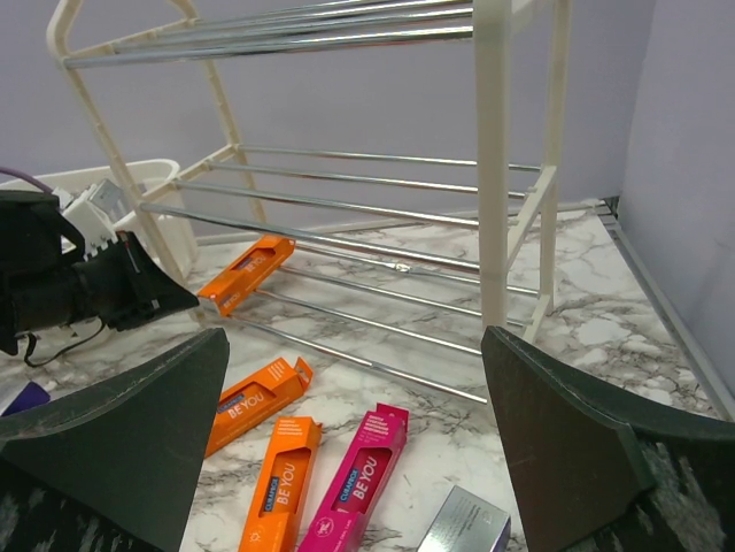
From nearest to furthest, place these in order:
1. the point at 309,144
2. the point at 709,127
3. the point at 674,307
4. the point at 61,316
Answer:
the point at 61,316
the point at 709,127
the point at 674,307
the point at 309,144

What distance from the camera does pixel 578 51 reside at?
0.62m

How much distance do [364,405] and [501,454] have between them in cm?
15.0

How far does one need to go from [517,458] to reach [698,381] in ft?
1.46

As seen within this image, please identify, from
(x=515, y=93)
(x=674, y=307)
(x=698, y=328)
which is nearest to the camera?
(x=698, y=328)

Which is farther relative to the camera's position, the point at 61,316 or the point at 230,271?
the point at 230,271

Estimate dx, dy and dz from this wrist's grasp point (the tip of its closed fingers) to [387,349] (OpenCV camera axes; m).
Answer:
(0.027, 0.066, 0.404)

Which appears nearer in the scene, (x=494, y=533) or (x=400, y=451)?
(x=494, y=533)

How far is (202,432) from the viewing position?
0.13 m

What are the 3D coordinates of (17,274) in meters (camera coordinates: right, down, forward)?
(-0.304, -0.004, 0.384)

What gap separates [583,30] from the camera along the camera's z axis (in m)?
0.60

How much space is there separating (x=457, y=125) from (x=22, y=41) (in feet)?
2.21

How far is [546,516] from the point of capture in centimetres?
9.6

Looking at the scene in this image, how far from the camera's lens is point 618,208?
752 millimetres

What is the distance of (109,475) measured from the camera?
8.4 cm

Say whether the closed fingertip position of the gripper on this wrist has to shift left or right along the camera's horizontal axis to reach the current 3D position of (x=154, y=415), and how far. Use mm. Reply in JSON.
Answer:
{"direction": "left", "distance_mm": 43}

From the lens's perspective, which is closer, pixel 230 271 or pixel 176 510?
pixel 176 510

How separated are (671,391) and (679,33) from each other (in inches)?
16.69

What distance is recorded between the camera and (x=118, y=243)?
0.47 m

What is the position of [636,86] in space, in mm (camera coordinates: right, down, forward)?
(385, -277, 644)

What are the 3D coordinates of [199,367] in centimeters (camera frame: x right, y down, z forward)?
(-4.8, 2.5, 12.6)

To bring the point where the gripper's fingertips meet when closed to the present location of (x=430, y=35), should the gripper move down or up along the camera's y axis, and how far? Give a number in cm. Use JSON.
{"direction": "up", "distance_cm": 15.9}

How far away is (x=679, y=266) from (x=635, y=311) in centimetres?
10.9

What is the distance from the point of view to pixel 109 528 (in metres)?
0.08

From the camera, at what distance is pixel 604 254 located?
2.043 feet

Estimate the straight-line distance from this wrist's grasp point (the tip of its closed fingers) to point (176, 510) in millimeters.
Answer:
68
